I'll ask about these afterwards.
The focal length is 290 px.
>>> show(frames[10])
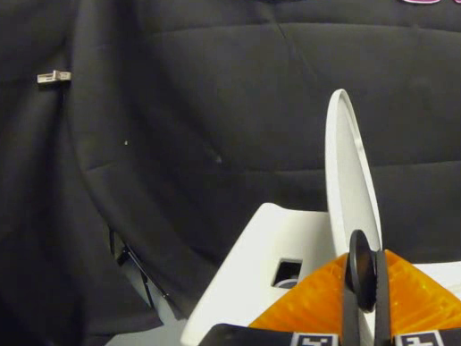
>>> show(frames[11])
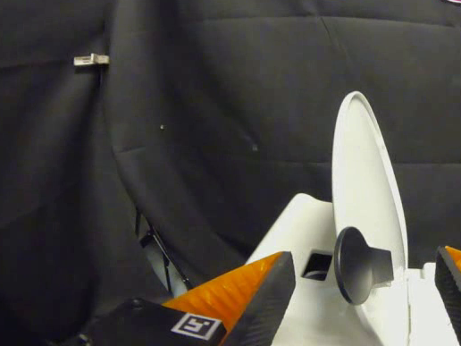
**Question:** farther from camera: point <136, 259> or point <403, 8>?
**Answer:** Point <136, 259>

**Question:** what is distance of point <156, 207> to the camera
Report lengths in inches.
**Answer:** 39.5 in

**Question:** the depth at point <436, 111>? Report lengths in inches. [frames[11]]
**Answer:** 20.8 in

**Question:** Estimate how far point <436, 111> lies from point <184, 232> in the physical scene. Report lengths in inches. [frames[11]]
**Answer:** 35.1 in

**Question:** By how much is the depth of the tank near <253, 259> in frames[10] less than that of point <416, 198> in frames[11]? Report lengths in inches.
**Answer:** 9.5 in

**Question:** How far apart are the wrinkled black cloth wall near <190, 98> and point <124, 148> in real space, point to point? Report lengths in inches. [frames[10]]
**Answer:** 11.4 in

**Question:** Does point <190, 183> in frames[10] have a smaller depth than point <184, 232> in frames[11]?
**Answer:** Yes

